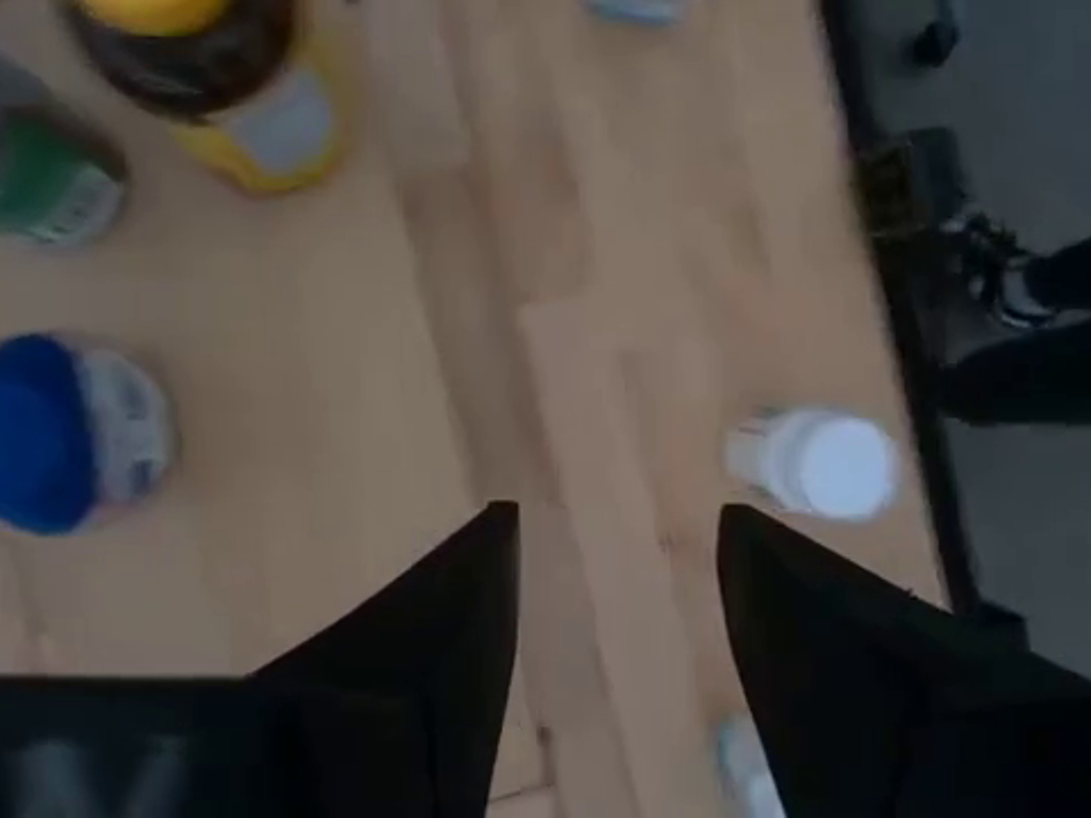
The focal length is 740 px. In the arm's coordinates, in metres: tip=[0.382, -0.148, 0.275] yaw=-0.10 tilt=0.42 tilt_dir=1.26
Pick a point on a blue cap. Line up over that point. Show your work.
Blue cap: pixel (19, 423)
Spot straight below the gripper: (535, 484)
Offset right in the image ≈ -0.169 m
Offset up in the image ≈ 0.025 m
Image right, in the arm's axes = (cos(yaw), sin(yaw)) = (cos(-0.10), sin(-0.10)) = (0.995, -0.100)
Image up, in the arm's axes = (-sin(yaw), cos(yaw)) = (0.100, 0.995)
Move = offset right × image right + offset up × image up = -0.169 × (0.995, -0.100) + 0.025 × (0.100, 0.995) = (-0.166, 0.042) m
New position = tip + move = (0.382, -0.148) + (-0.166, 0.042) = (0.216, -0.106) m
Distance to move = √((-0.166)² + 0.042²) = 0.171 m
Lined up before the move (within 0.02 m)? 0.171 ≥ 0.02, so no
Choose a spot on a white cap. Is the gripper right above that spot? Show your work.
White cap: pixel (826, 464)
Spot straight below the gripper: (535, 484)
Offset right in the image ≈ 0.118 m
Offset up in the image ≈ 0.009 m
Image right, in the arm's axes = (cos(yaw), sin(yaw)) = (cos(-0.10), sin(-0.10)) = (0.995, -0.100)
Image up, in the arm's axes = (-sin(yaw), cos(yaw)) = (0.100, 0.995)
Move = offset right × image right + offset up × image up = 0.118 × (0.995, -0.100) + 0.009 × (0.100, 0.995) = (0.118, -0.003) m
New position = tip + move = (0.382, -0.148) + (0.118, -0.003) = (0.500, -0.151) m
Distance to move = √(0.118² + (-0.003)²) = 0.118 m
Lined up (within 0.02 m)? 0.118 ≥ 0.02, so no
